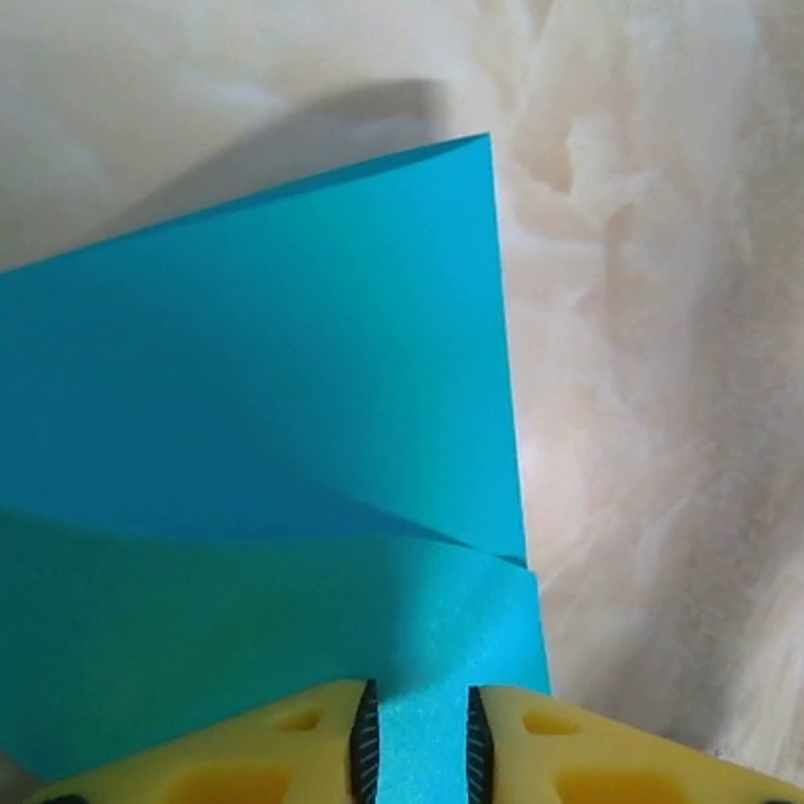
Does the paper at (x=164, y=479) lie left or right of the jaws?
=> Going by the photo, left.
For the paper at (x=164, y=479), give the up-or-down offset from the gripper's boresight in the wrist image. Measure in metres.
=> 0.038 m up in the wrist view.
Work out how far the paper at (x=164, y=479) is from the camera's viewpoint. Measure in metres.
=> Looks like 0.069 m.
